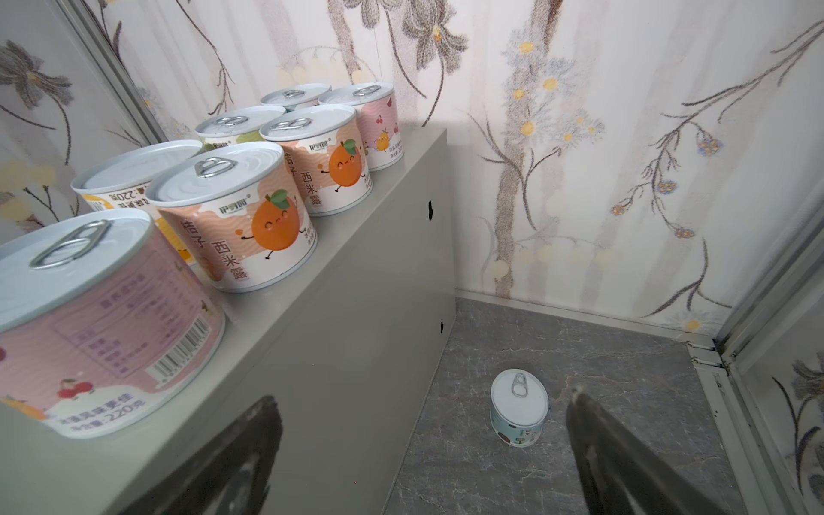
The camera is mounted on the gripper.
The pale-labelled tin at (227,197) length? I make the pale-labelled tin at (227,197) about 9.6cm.
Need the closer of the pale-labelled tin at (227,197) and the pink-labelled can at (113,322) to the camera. The pink-labelled can is closer.
